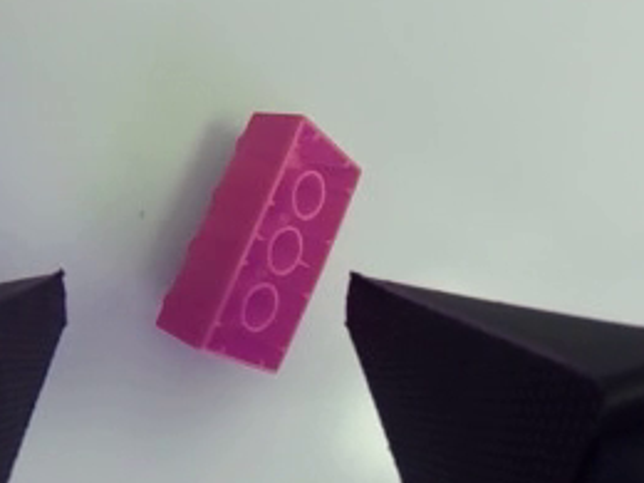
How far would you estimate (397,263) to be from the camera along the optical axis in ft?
0.581

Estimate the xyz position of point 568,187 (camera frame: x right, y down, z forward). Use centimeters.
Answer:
(9.2, -1.6, 19.5)

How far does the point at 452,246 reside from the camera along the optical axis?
0.182 m

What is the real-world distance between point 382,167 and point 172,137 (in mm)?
67

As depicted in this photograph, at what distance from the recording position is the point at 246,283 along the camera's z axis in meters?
0.145

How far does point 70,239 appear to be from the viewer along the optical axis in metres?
0.156

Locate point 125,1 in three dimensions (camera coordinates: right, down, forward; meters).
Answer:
(-0.064, -0.079, 0.166)

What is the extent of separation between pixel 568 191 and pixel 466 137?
0.151 ft

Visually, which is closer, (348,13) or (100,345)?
(100,345)

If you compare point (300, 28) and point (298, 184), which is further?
point (300, 28)

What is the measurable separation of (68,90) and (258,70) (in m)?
0.062

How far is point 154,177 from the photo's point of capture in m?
0.163

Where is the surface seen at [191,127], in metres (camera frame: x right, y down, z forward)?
(-0.040, -0.035, 0.167)

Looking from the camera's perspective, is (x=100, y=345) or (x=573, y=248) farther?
(x=573, y=248)

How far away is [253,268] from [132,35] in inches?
3.40

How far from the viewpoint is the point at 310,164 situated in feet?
0.496

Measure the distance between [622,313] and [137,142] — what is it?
0.612ft

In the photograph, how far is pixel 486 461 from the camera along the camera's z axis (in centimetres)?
7.3

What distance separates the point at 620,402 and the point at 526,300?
0.141 meters

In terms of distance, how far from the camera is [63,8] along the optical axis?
6.33 inches

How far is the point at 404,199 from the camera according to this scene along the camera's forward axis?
18.0 cm
